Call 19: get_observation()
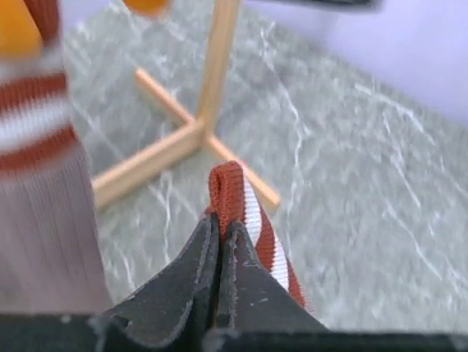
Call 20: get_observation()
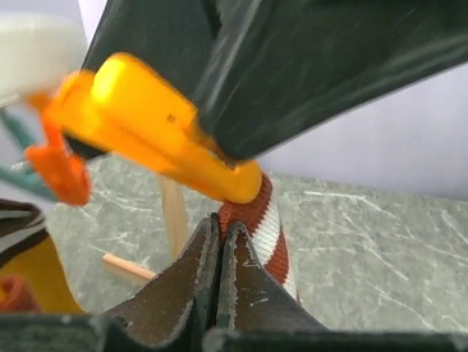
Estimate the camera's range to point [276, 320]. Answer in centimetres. 7.8 centimetres.
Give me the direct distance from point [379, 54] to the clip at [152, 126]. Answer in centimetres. 5.2 centimetres.
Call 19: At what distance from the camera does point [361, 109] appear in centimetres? 76.1 centimetres.
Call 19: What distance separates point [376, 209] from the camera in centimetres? 65.4 centimetres.
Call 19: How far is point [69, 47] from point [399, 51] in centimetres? 50.6 centimetres.
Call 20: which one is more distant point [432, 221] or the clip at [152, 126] Point [432, 221].
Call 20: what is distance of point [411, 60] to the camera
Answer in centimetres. 11.0 centimetres.
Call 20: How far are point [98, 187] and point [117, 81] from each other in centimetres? 78.7 centimetres.
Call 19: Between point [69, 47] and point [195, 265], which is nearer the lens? Point [195, 265].
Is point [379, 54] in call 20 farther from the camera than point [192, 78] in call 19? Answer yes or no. No.
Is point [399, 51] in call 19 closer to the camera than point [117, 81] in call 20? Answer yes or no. No.
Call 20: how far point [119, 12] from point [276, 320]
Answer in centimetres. 10.0 centimetres.
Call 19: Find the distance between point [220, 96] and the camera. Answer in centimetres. 59.6 centimetres.
